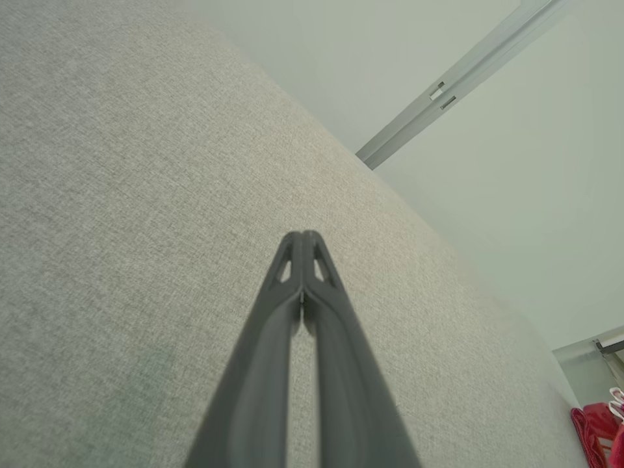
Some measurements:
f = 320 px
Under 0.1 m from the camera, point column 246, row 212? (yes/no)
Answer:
no
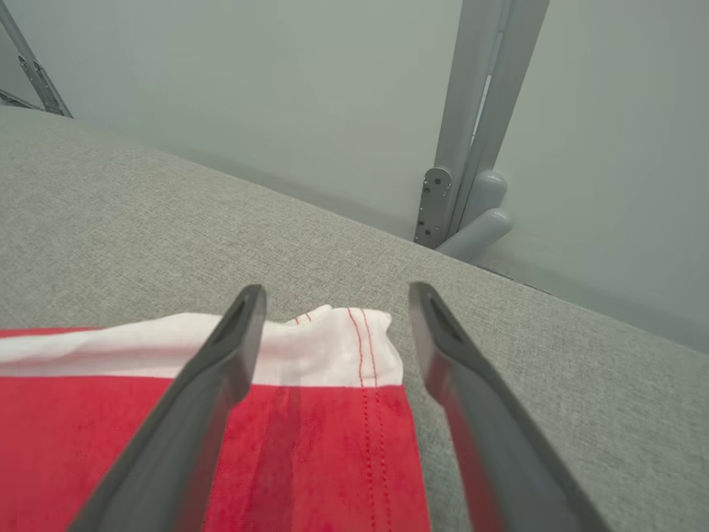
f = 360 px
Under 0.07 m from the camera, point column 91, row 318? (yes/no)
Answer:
no
